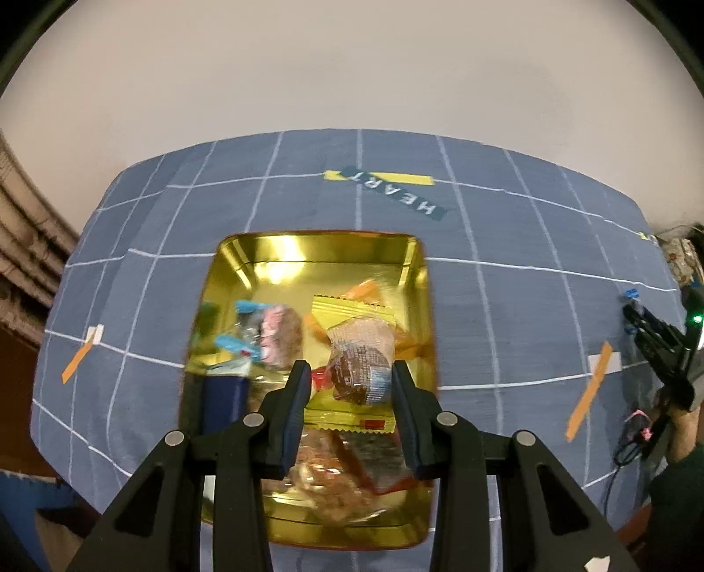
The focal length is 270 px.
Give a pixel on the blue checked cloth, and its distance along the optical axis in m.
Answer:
(506, 326), 0.228 m

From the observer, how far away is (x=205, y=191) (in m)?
0.317

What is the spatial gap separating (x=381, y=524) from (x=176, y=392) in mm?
212

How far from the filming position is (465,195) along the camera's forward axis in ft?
0.991

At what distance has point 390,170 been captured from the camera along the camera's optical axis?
32.1cm

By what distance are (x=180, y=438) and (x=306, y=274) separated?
20.3 centimetres

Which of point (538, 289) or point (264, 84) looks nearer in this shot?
point (538, 289)

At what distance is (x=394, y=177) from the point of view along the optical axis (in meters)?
0.315

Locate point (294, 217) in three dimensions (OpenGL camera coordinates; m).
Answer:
(-0.062, 0.091, -0.288)

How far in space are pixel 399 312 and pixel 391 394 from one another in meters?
0.136

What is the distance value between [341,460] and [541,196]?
41.6 cm

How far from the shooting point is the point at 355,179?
31.3 centimetres

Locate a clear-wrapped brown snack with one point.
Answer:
(359, 368)

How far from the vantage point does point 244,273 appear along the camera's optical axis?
25.4 cm

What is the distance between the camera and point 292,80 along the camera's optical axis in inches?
11.48

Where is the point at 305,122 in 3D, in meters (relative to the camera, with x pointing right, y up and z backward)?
(-0.072, 0.279, -0.358)

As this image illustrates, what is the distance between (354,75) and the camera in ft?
0.938

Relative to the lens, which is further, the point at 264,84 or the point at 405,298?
the point at 264,84

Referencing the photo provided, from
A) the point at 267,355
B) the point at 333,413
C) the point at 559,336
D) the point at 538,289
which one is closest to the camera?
the point at 333,413
